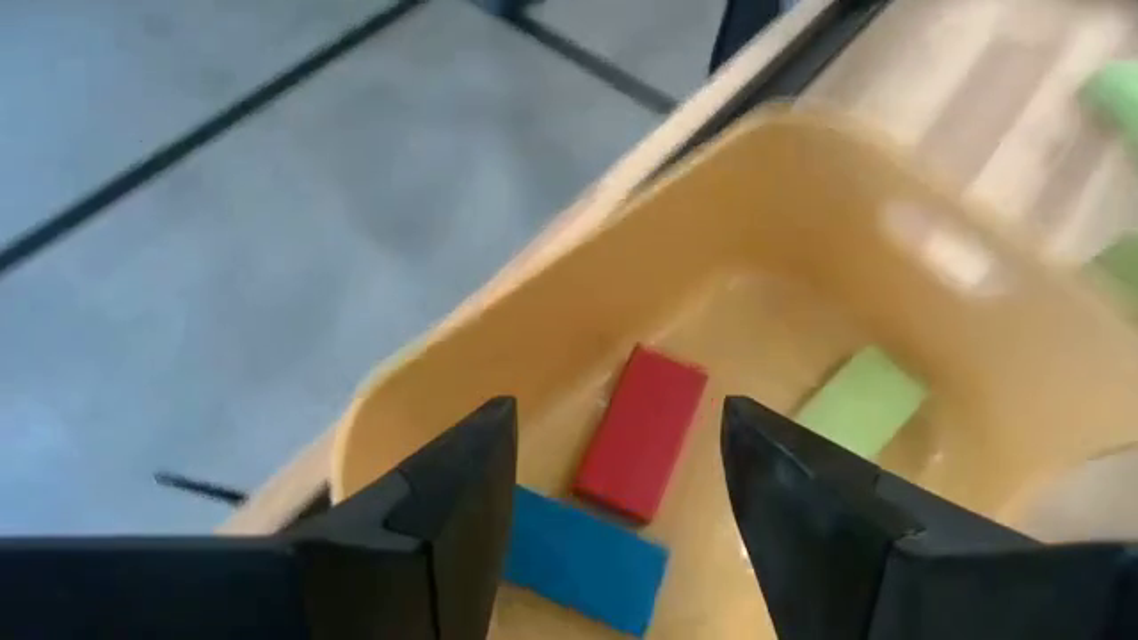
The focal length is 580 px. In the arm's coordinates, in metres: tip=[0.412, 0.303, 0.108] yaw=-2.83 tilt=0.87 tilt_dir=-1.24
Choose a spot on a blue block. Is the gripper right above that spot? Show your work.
Blue block: at (578, 560)
Where the gripper would land: (610, 523)
Gap right in the picture ≈ -0.011 m
Gap up in the picture ≈ -0.011 m
Picture right, in the arm's axes = (cos(yaw), sin(yaw)) = (cos(-2.83), sin(-2.83)) = (-0.952, -0.307)
Picture up, in the arm's axes = (-sin(yaw), cos(yaw)) = (0.307, -0.952)
Move = gap right × picture right + gap up × picture up = -0.011 × (-0.952, -0.307) + (-0.011) × (0.307, -0.952) = (0.007, 0.014) m
New position = tip + move = (0.412, 0.303) + (0.007, 0.014) = (0.419, 0.317) m
Length of the move = √(0.007² + 0.014²) = 0.016 m
Lined up (within 0.02 m)? 0.016 < 0.02, so yes
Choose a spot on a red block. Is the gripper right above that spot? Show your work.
Red block: at (637, 438)
Where the gripper would land: (610, 523)
Gap right in the picture ≈ 0.010 m
Gap up in the picture ≈ 0.028 m
Picture right, in the arm's axes = (cos(yaw), sin(yaw)) = (cos(-2.83), sin(-2.83)) = (-0.952, -0.307)
Picture up, in the arm's axes = (-sin(yaw), cos(yaw)) = (0.307, -0.952)
Move = gap right × picture right + gap up × picture up = 0.010 × (-0.952, -0.307) + 0.028 × (0.307, -0.952) = (-0.001, -0.030) m
New position = tip + move = (0.412, 0.303) + (-0.001, -0.030) = (0.411, 0.273) m
Length of the move = √((-0.001)² + (-0.030)²) = 0.030 m
Lined up (within 0.02 m)? 0.030 ≥ 0.02, so no
